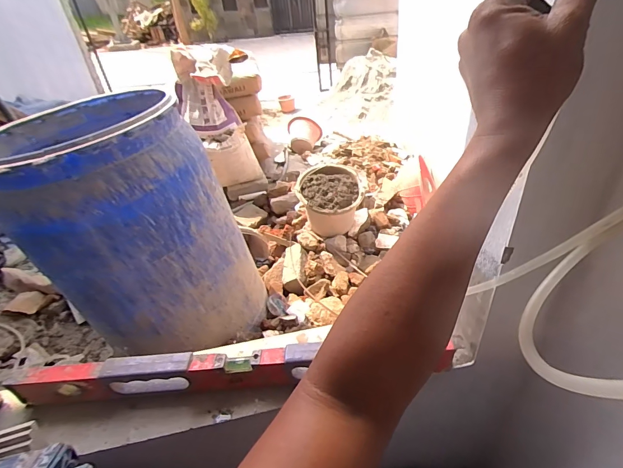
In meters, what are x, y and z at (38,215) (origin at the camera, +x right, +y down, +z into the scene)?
(-0.482, -0.032, 0.684)

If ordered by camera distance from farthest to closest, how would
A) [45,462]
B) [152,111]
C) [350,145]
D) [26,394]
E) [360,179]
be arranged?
[350,145], [360,179], [152,111], [26,394], [45,462]

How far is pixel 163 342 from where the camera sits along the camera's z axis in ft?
3.105

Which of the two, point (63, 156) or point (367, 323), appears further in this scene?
point (63, 156)

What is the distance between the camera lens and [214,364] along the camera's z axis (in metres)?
0.469

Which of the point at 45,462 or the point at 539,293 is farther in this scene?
the point at 45,462

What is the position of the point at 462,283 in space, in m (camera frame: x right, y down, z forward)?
(0.114, 0.037, 0.259)

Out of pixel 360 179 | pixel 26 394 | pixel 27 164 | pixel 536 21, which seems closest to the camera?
pixel 536 21

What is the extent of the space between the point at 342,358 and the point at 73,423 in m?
0.412

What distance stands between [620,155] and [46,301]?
5.336 feet

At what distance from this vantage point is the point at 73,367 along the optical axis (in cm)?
48.6

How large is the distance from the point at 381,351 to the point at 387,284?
0.047 metres

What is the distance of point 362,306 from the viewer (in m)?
0.266

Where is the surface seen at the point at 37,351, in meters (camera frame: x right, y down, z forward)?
(-0.898, 0.388, 1.270)

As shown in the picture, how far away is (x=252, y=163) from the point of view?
1917 mm

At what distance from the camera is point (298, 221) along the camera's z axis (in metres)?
1.615

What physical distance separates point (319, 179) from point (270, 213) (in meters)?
0.497

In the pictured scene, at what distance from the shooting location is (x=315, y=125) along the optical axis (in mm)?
2431

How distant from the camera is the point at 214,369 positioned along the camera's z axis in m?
0.470

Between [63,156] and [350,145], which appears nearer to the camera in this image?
[63,156]

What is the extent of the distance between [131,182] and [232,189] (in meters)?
1.133

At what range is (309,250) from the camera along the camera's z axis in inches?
54.69

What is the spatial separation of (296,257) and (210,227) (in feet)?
1.574
